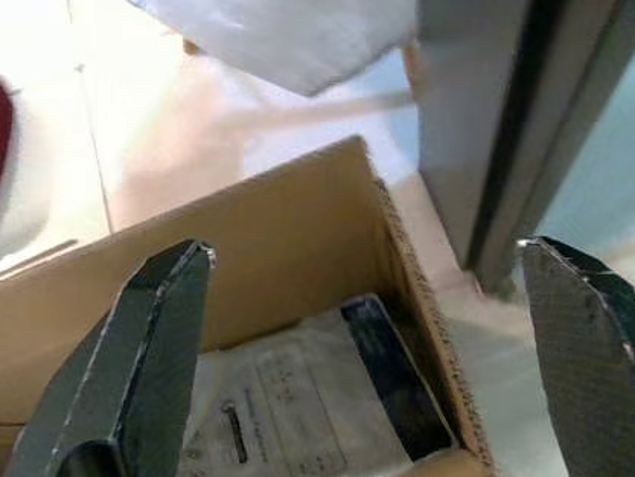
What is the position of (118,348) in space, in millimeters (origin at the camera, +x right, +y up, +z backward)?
(-25, -13, -77)

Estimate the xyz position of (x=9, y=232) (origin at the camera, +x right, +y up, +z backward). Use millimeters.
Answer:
(-432, 9, -866)

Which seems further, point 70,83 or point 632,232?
point 70,83

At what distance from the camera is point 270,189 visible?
1.228 ft

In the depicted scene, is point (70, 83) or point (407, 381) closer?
point (407, 381)

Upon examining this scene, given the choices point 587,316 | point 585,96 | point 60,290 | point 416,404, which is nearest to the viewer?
point 587,316

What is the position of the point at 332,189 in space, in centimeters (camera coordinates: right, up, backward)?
(1.0, 3.1, -39.2)

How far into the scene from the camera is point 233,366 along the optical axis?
624mm

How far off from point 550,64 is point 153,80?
0.70m

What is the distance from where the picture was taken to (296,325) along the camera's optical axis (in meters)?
0.62

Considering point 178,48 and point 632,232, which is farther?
point 178,48

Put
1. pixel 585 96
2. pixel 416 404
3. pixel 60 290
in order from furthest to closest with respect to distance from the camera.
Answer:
1. pixel 416 404
2. pixel 60 290
3. pixel 585 96

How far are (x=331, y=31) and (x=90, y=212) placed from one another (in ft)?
1.52

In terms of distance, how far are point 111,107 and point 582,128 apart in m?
0.72

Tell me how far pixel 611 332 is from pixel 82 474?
0.212 feet

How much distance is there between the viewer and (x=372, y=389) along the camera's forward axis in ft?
1.90

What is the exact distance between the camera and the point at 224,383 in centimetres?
61.4

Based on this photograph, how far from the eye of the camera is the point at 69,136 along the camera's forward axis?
893 millimetres

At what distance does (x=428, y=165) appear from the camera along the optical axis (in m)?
0.72

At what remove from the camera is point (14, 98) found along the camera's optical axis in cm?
92.5

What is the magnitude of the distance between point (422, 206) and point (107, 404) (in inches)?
28.54

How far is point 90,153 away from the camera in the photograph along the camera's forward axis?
2.886 feet

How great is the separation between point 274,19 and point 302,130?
0.28 m
